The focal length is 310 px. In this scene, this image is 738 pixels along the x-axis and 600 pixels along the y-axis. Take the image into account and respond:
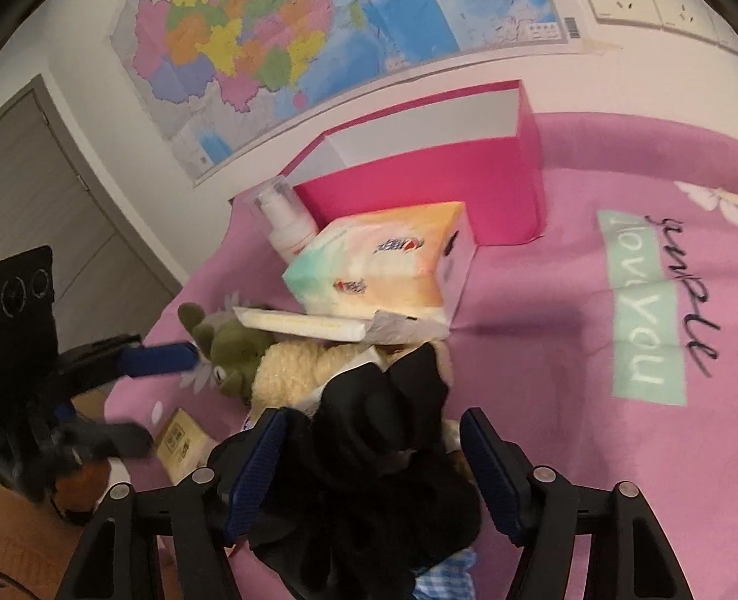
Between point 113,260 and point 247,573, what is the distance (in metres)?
1.508

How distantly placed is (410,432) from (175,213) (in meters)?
1.186

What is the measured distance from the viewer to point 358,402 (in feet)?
0.349

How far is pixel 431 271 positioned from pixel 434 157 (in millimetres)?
88

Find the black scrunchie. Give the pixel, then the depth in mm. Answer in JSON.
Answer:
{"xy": [372, 487], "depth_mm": 100}

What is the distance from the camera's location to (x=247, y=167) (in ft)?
2.040

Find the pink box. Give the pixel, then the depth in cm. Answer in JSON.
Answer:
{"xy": [423, 188], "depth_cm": 22.4}

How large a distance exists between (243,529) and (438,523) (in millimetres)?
68

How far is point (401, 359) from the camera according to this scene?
0.397 ft

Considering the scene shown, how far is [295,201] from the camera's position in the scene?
26.1 centimetres

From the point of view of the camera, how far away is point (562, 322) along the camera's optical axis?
0.164 meters

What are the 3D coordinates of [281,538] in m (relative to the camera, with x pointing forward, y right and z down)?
(0.089, -0.034, 0.088)

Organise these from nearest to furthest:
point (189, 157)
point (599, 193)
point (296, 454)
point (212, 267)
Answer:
1. point (296, 454)
2. point (599, 193)
3. point (212, 267)
4. point (189, 157)

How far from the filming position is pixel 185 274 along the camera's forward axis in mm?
1385

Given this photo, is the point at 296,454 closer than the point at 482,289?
Yes

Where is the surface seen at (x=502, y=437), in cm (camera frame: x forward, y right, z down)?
(13.6, 6.7, 6.8)

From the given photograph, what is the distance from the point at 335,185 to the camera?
0.257m

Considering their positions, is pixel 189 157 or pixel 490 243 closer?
pixel 490 243

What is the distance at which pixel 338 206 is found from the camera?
0.899 ft
